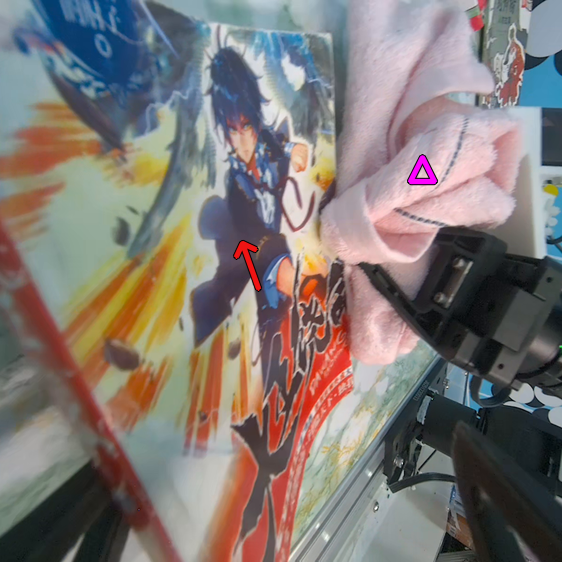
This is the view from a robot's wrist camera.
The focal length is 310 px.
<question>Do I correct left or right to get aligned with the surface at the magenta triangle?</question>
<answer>right</answer>
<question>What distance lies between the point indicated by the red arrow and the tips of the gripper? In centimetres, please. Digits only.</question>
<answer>6.7</answer>
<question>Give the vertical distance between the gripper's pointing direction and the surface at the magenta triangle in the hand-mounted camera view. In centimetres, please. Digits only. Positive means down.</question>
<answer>-5.9</answer>
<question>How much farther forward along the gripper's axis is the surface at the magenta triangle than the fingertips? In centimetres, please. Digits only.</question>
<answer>8.7</answer>
